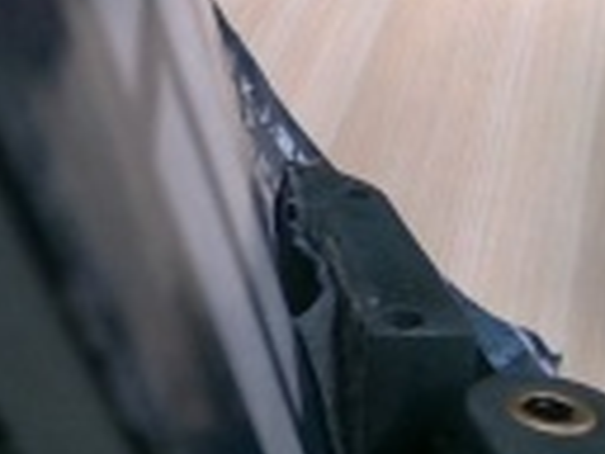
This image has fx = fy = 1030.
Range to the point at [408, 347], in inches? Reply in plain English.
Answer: The distance from the camera to the point at [408, 347] is 3.2 in.
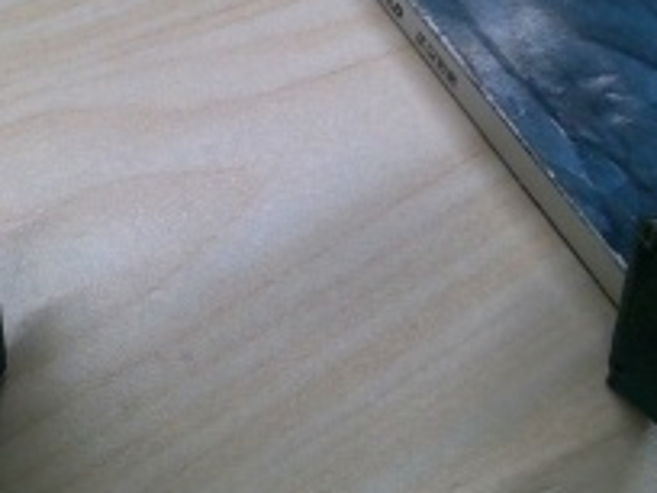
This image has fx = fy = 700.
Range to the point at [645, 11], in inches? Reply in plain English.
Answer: The distance from the camera to the point at [645, 11] is 5.0 in.
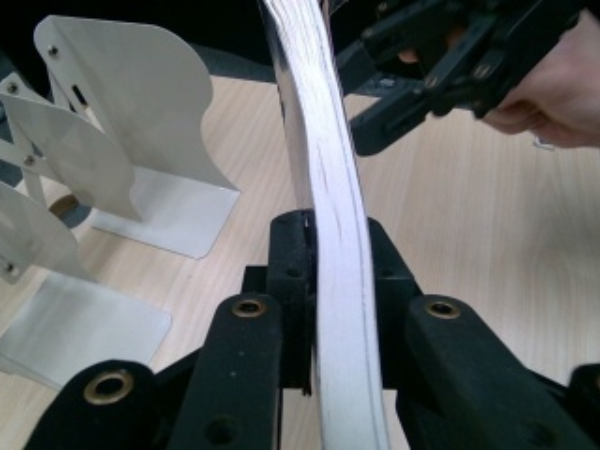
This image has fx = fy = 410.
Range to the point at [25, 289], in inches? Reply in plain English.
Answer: The distance from the camera to the point at [25, 289] is 14.4 in.
